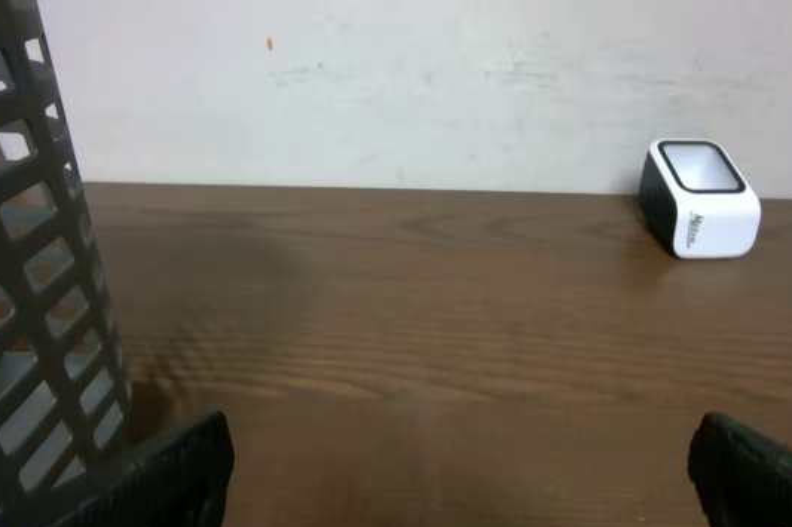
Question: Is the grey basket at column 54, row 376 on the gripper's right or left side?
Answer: It's left for the grey basket.

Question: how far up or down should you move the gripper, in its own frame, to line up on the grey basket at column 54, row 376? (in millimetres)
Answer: It's 48 mm down in the gripper's frame.

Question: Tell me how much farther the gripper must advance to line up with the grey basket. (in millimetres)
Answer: 78 mm forward.

